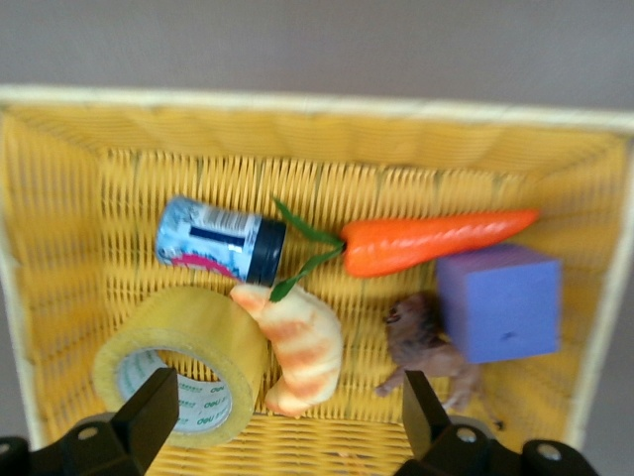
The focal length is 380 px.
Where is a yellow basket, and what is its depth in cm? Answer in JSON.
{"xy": [95, 161], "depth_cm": 27.1}
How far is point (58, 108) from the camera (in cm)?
21.4
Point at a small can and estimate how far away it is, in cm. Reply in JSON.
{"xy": [236, 245], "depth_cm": 24.4}
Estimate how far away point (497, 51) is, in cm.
26.1
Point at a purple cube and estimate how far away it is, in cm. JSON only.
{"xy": [500, 290], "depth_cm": 23.9}
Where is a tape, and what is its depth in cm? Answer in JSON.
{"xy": [196, 322], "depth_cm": 25.0}
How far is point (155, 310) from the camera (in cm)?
25.6
